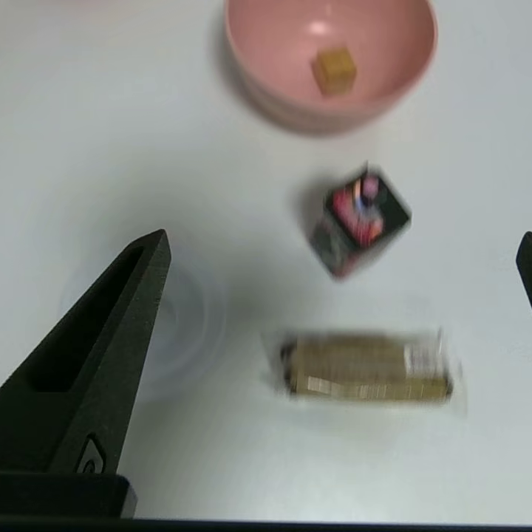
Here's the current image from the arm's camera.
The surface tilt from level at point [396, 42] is 69 degrees.
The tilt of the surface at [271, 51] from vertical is 54 degrees.
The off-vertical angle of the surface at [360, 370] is 80 degrees.
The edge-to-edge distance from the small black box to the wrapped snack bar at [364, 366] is 3.6 cm.
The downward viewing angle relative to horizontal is 73 degrees.
